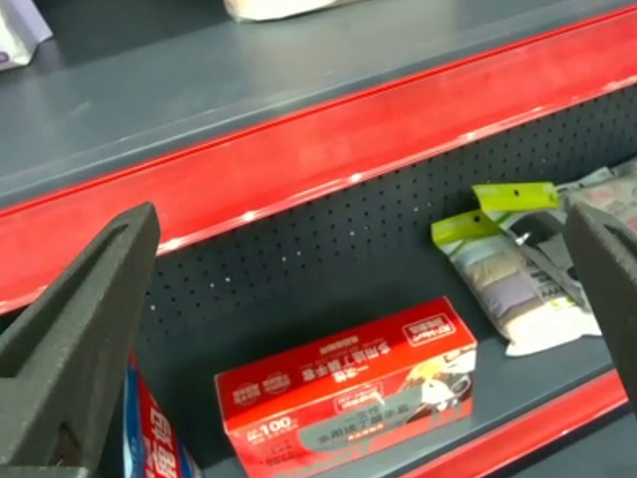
**Question:** the depth at the spot at pixel x=292, y=5?
**Answer:** The depth is 13.1 inches.

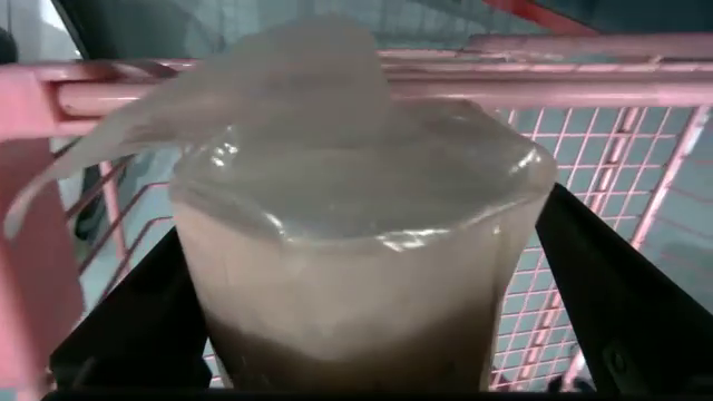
**Question:** the depth at the spot at pixel x=91, y=227?
**Answer:** The depth is 25.3 inches.

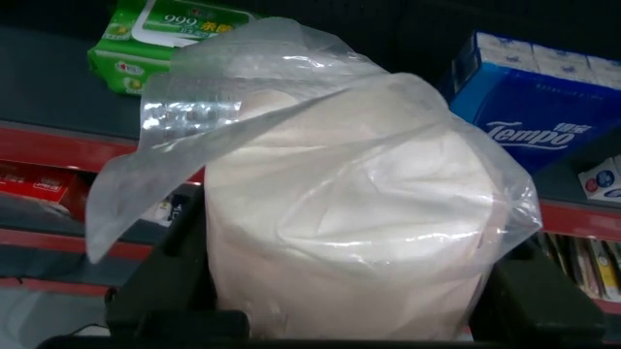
**Question:** the depth at the spot at pixel x=91, y=100?
**Answer:** The depth is 14.3 inches.

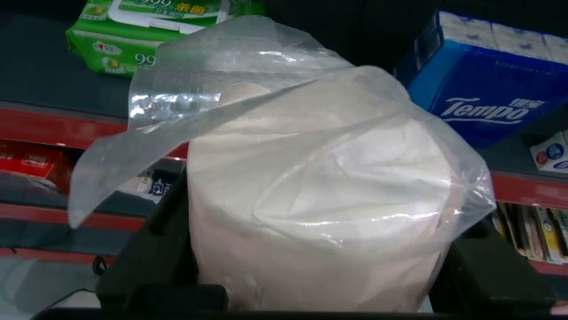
**Question:** the depth at the spot at pixel x=339, y=194?
**Answer:** The depth is 2.9 inches.

